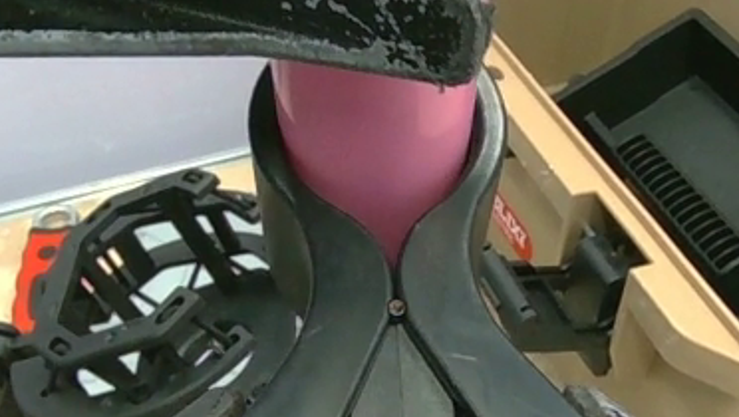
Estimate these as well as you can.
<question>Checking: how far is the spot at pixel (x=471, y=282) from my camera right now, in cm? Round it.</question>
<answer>13</answer>
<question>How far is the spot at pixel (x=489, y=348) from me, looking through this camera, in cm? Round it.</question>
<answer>12</answer>
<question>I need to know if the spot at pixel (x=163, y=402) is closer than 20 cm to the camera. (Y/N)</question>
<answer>N</answer>
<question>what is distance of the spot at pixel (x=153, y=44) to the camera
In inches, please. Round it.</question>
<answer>4</answer>
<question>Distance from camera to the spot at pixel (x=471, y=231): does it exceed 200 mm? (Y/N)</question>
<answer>N</answer>
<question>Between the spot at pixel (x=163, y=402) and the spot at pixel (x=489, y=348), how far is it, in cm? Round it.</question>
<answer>15</answer>
